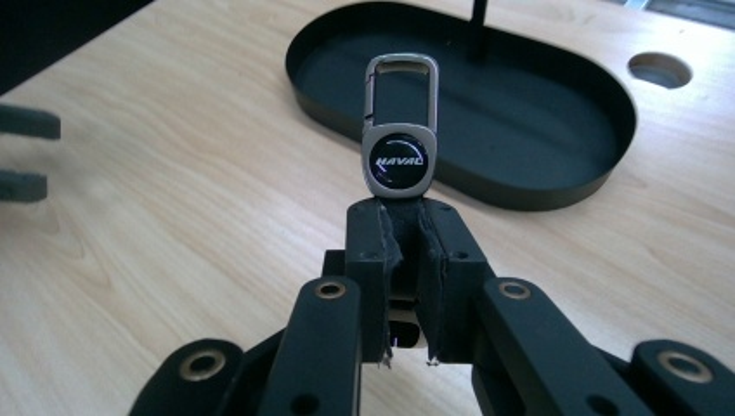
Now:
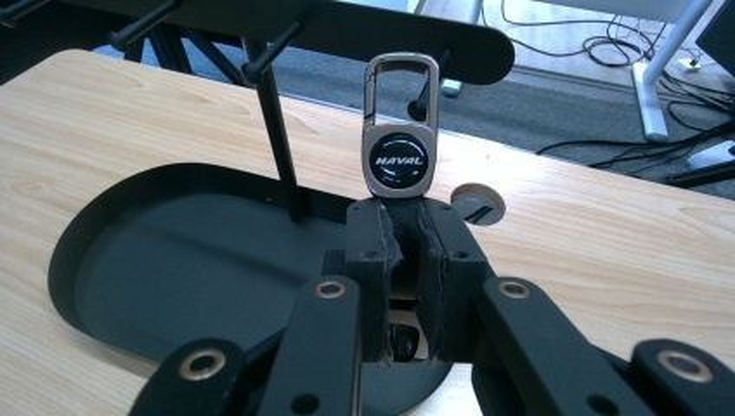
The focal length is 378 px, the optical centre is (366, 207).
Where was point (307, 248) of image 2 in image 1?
[480, 83]
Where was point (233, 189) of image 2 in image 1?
[419, 31]
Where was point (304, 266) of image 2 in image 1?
[476, 95]
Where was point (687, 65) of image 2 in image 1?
out of view
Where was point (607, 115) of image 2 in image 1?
out of view
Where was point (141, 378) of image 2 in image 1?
[341, 147]
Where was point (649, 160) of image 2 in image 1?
out of view
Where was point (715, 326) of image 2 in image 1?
out of view
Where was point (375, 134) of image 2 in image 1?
moved
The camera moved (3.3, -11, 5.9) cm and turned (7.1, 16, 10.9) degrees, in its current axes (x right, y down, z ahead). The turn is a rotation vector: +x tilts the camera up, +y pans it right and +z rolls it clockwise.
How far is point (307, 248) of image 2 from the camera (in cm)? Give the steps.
Same point in image 1: (480, 83)
Lens distortion: small
With the camera's turn undone = (480, 83) rotated by (-7.1, -16, -10.9) degrees = (351, 128)
Parallax in y = 128 − 248 = -120 px
Pixels from centre = 128 − 207 = -79 px
Depth = (focal length × move down − pixels from centre × move ahead) / parallax = (378 × (-11) − (-79) × 5.9) / (-120) = (-4158 − (-466.1)) / (-120) = -3691.9 / (-120) = 30.8 cm
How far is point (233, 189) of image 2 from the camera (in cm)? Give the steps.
Same point in image 1: (419, 31)
Lens distortion: small
With the camera's turn undone = (419, 31) rotated by (-7.1, -16, -10.9) degrees = (284, 87)
Parallax in y = 87 − 189 = -102 px
Pixels from centre = 87 − 207 = -120 px
Depth = (focal length × move down − pixels from centre × move ahead) / parallax = (378 × (-11) − (-120) × 5.9) / (-102) = (-4158 − (-708)) / (-102) = -3450 / (-102) = 33.8 cm
